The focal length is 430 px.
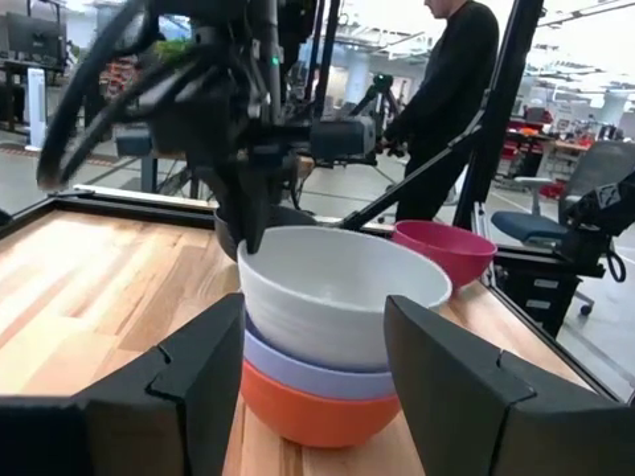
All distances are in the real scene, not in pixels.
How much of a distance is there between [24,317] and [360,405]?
351mm

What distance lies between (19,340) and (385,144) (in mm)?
1298

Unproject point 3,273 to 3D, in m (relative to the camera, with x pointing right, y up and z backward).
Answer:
(-0.376, -0.042, -0.480)

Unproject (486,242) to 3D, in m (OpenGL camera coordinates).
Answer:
(0.257, -0.007, -0.680)

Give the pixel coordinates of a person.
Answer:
[459, 79]

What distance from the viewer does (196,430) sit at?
2.64 inches

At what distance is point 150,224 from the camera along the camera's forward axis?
730 millimetres

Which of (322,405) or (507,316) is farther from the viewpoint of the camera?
(507,316)

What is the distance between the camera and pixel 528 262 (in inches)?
32.64

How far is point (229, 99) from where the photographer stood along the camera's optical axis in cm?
23.6

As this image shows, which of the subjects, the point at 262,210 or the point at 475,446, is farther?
the point at 262,210

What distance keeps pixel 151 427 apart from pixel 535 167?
5.434m

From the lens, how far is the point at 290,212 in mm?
652

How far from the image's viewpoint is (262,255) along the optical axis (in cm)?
33.5

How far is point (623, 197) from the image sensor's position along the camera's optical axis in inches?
31.32

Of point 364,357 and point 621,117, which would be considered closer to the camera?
point 364,357

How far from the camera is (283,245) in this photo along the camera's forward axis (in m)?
0.351

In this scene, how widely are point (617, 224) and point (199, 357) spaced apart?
93.9cm
